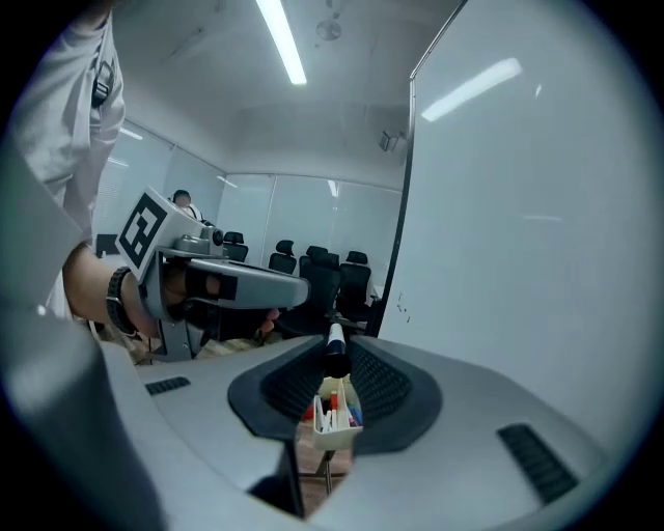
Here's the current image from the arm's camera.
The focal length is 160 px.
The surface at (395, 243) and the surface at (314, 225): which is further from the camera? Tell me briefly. The surface at (314, 225) is farther.
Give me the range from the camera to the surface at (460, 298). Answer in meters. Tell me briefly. 0.13 m from the camera.
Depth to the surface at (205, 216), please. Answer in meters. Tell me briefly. Looks like 2.49 m.
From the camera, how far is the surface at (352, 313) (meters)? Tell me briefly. Around 2.01 m.
